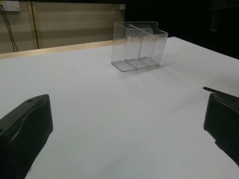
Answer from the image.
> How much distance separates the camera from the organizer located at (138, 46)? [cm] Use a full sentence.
In this image, the depth of the organizer located at (138, 46) is roughly 36.8 centimeters.
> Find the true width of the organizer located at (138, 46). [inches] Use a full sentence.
From the image, the width of the organizer located at (138, 46) is estimated at 5.2 inches.
